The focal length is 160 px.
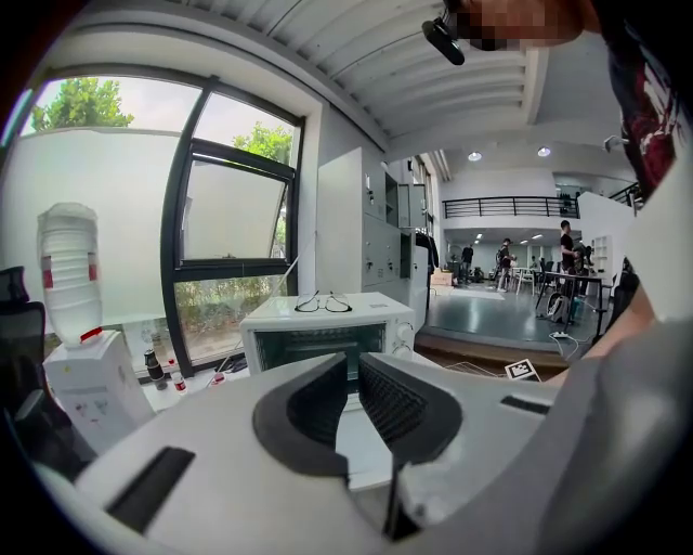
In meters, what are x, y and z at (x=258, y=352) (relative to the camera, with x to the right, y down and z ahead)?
(-0.216, 0.187, 0.335)

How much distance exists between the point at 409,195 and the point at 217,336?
1.960 m

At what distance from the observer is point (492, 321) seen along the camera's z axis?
187.3cm

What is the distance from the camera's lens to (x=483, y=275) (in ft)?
15.686

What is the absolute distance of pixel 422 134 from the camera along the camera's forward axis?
1.658 m

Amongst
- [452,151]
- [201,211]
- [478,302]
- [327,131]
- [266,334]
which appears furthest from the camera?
[452,151]

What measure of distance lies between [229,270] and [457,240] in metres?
6.690

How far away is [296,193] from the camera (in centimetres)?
130.1

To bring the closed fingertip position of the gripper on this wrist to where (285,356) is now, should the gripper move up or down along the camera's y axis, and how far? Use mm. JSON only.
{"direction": "down", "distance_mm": 231}

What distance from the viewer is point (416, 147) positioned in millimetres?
1761

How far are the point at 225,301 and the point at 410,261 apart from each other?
1.537 m

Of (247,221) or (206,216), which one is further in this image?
(247,221)

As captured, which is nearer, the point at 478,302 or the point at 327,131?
the point at 327,131

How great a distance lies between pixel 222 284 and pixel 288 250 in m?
0.579

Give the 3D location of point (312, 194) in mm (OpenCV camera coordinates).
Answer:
(-292, -623, 1192)

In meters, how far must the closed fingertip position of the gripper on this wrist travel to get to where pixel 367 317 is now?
0.267

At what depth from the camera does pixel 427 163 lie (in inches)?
183.90

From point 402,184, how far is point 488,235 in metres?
5.544

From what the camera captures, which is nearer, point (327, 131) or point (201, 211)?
point (201, 211)

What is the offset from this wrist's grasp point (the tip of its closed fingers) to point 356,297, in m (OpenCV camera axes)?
(0.016, 0.026, 0.432)

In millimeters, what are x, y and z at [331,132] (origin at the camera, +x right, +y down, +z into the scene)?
(-163, -1302, 1226)

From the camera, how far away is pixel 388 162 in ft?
6.969

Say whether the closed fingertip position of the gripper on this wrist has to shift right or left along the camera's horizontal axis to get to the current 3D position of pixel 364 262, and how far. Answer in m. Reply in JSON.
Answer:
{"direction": "right", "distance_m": 0.080}

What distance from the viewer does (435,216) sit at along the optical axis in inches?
212.09

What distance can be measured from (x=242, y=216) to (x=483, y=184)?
278.76 inches

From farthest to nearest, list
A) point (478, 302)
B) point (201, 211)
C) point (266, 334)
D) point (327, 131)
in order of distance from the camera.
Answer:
point (478, 302) → point (327, 131) → point (201, 211) → point (266, 334)

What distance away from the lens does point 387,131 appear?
179.2cm
